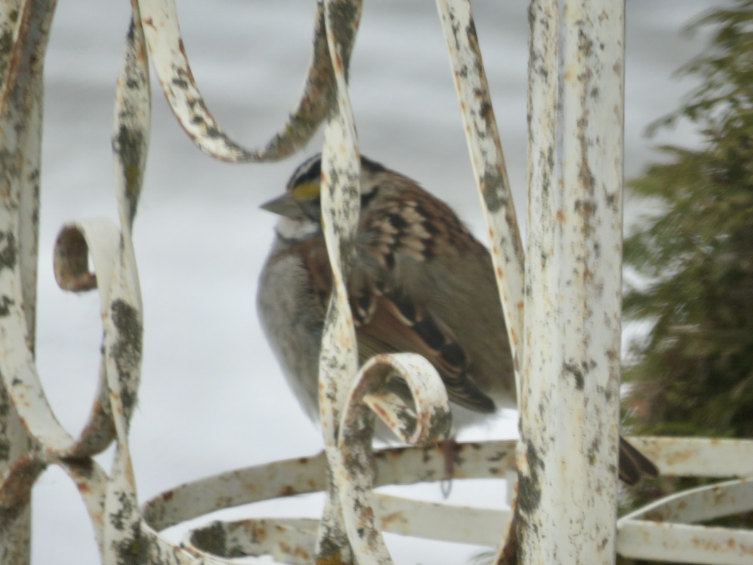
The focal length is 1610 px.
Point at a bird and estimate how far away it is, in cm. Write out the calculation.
Pixel: (395, 295)
Edges: (263, 208), (654, 467)
Size in the image = √((654 - 263)² + (467 - 208)²) = 469 px
True size ≈ 15.0 cm
Depth = focal length · true size / size in the image = 1610 · 15.0 / 469 = 51.5 cm
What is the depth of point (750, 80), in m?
0.418
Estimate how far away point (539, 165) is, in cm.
28.0
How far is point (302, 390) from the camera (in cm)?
50.1
